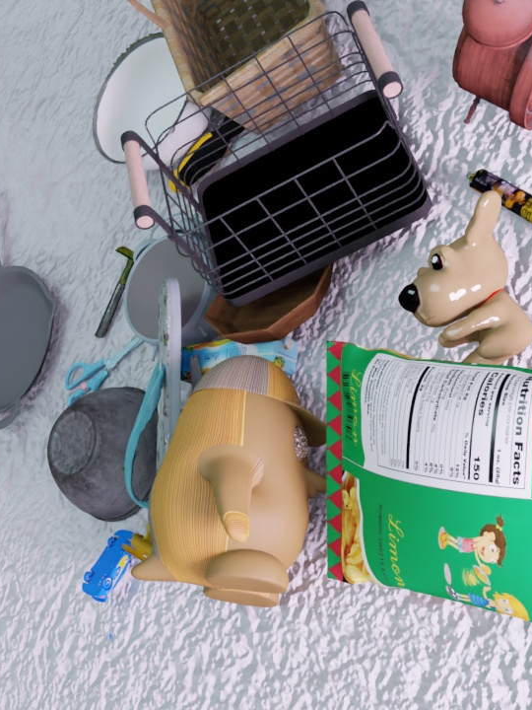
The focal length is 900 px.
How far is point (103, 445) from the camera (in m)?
0.908
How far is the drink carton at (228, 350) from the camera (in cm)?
86.6
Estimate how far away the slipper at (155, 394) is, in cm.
86.3
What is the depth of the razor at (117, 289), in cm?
101.8
